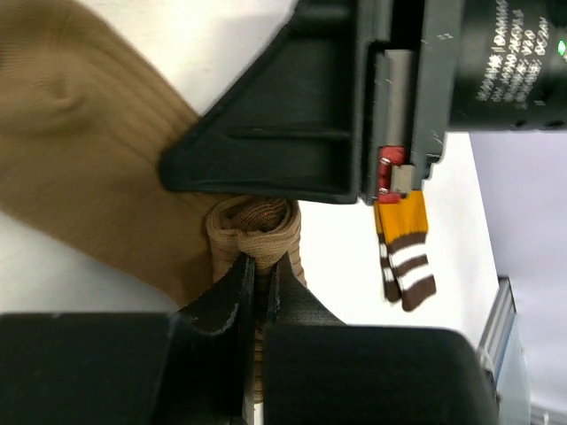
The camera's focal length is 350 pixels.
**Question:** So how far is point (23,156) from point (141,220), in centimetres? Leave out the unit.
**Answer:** 4.4

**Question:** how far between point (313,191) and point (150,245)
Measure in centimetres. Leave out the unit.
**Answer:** 7.0

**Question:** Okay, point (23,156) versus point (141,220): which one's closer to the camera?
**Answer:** point (23,156)

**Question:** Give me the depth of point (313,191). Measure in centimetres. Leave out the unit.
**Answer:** 12.7

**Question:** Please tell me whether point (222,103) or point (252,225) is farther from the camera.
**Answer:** point (252,225)

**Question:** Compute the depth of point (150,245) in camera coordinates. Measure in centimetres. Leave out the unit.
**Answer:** 14.1

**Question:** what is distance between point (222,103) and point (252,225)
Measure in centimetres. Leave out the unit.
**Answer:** 5.1

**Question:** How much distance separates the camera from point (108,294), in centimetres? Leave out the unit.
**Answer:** 13.4

